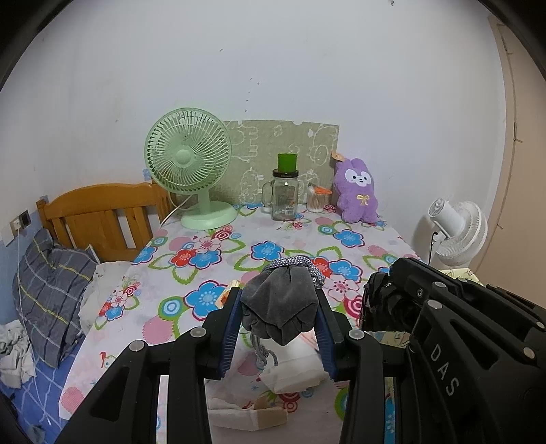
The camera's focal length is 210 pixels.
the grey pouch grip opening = 43 millimetres
